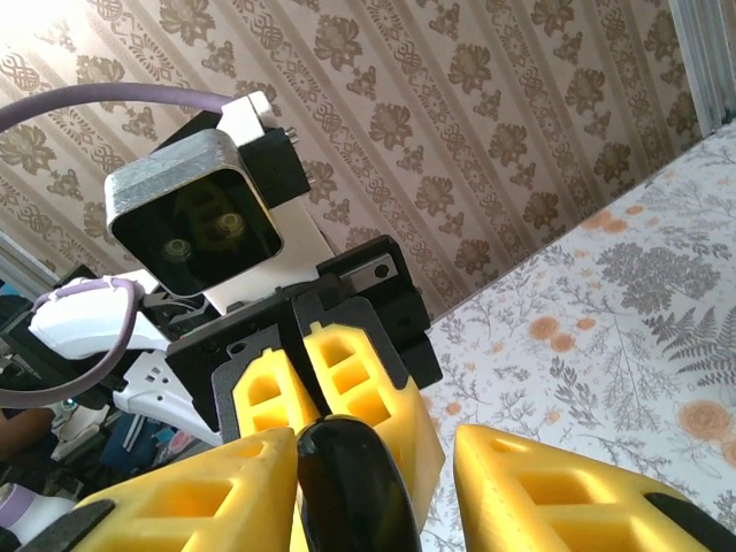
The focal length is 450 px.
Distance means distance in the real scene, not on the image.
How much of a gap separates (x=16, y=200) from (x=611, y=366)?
81.1 centimetres

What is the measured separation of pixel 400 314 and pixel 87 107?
61.2 centimetres

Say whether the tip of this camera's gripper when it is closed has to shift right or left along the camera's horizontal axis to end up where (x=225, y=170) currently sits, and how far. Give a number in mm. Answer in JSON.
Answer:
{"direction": "left", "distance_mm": 42}

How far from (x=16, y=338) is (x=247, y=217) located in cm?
36.5

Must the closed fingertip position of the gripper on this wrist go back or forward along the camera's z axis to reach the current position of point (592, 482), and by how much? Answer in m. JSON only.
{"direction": "back", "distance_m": 0.026}

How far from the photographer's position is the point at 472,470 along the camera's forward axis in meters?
0.080

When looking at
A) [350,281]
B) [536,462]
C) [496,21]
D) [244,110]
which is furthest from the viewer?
[496,21]

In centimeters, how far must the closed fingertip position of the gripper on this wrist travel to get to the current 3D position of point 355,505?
1.4

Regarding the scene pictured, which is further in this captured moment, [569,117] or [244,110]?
[569,117]

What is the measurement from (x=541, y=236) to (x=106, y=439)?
3.889ft

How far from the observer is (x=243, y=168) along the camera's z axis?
0.131 m

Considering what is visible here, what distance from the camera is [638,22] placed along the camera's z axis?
2.180 feet

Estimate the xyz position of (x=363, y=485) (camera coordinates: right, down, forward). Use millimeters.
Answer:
(-1, 39, 83)

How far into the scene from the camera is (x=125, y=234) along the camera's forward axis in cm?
12.6

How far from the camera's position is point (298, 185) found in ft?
0.500

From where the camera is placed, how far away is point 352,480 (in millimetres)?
84

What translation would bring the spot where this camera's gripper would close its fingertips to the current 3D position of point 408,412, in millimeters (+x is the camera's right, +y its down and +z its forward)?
(9, 2, 31)

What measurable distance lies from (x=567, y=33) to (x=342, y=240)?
0.459 meters

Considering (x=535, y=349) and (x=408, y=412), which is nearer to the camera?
(x=408, y=412)

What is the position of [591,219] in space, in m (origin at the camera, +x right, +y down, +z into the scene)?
(0.350, -0.090, 0.709)

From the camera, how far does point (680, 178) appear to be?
66.0cm

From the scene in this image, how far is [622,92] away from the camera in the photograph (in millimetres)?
709

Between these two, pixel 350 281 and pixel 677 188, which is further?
pixel 677 188

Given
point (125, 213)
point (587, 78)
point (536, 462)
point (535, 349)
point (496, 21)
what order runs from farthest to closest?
1. point (587, 78)
2. point (496, 21)
3. point (535, 349)
4. point (125, 213)
5. point (536, 462)

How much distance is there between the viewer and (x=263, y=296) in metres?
0.178

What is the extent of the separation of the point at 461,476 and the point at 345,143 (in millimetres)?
633

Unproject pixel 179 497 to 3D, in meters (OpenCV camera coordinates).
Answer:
(-0.030, 0.035, 0.070)
